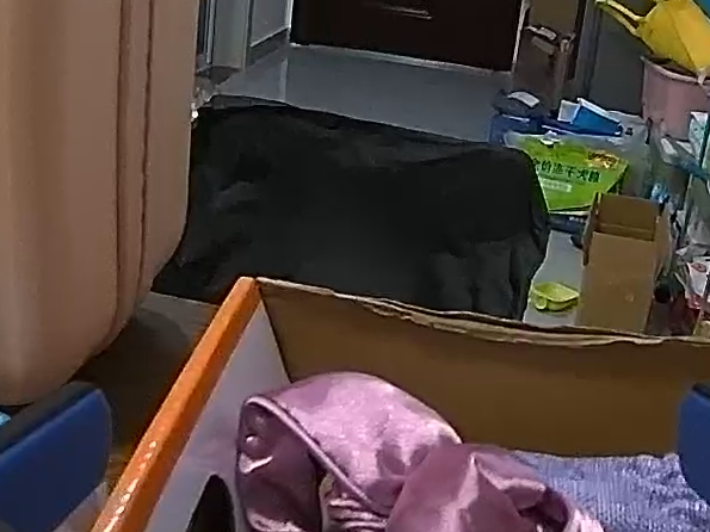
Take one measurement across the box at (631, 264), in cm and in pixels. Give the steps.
Real size ~ 18.2 cm
Edges: (585, 259), (663, 269)
Size in the image = sqrt((663 - 585)**2 + (269 - 259)**2) = 79 px
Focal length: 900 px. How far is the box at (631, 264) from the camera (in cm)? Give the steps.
Distance from the camera = focal length * real size / size in the image = 900 * 18.2 / 79 = 207.3 cm
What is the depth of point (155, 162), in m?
0.36
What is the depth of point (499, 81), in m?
4.57
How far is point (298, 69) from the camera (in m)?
4.44
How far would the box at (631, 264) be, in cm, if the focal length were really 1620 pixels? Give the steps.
Distance from the camera = focal length * real size / size in the image = 1620 * 18.2 / 79 = 373.2 cm
